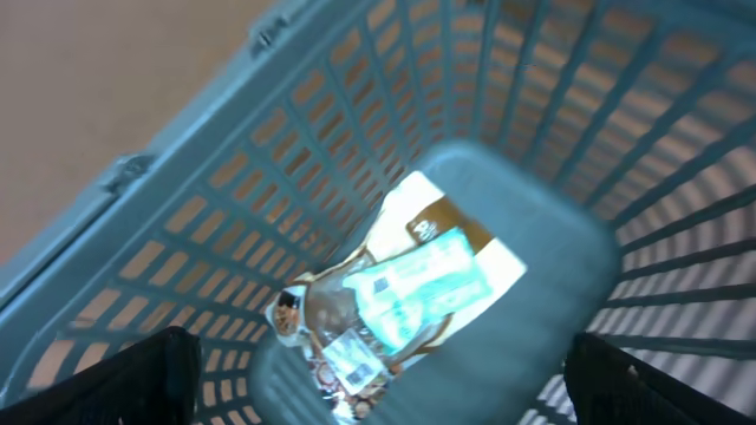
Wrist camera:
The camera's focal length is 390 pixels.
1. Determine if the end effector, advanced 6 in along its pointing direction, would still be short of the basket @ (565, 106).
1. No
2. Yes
2
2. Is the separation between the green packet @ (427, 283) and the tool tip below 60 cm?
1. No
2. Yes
2
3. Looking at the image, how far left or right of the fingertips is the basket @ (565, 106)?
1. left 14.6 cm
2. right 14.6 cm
2
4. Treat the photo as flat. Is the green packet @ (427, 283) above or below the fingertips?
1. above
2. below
1
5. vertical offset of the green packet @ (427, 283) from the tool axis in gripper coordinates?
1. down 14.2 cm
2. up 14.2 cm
1
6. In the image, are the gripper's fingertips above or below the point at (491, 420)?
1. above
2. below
1
